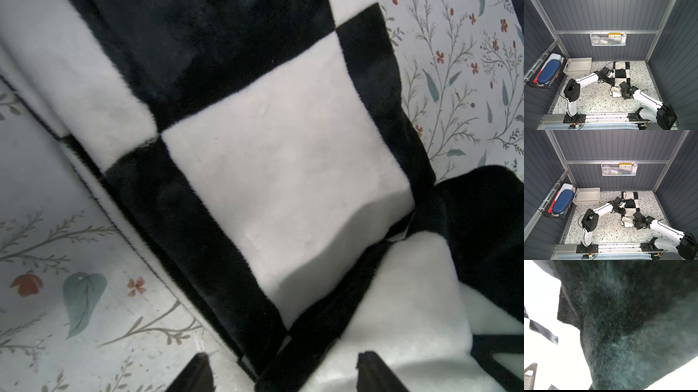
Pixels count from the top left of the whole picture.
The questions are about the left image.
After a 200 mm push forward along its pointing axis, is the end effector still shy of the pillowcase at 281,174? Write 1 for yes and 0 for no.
0
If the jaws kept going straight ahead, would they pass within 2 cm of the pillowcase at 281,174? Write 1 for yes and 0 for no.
0
